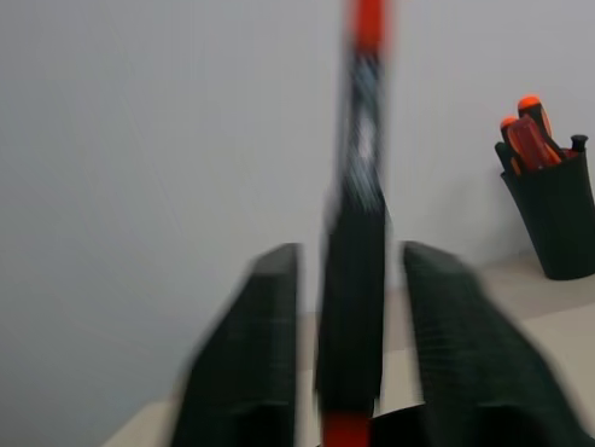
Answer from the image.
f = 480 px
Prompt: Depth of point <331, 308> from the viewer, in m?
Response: about 0.098 m

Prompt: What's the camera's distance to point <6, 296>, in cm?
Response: about 86.6 cm

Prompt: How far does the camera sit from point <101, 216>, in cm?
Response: about 79.9 cm

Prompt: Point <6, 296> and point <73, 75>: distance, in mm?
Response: about 417 mm

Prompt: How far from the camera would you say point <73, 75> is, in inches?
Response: about 30.2 in

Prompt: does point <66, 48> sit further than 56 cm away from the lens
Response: yes

